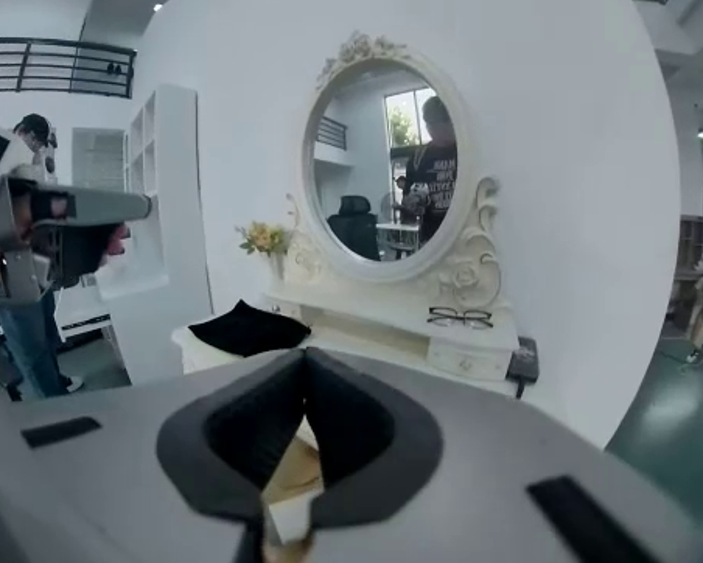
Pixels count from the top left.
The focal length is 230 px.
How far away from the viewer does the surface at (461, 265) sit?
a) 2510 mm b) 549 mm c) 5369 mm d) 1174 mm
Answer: b) 549 mm
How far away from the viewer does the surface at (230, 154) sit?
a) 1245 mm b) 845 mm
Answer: b) 845 mm
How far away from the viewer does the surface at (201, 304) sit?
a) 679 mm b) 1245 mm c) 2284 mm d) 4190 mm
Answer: b) 1245 mm
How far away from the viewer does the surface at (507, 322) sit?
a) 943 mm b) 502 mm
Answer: b) 502 mm
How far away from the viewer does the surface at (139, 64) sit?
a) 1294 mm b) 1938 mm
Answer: a) 1294 mm
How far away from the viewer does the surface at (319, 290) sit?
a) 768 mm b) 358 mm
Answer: a) 768 mm
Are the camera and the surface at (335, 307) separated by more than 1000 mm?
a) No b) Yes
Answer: a) No
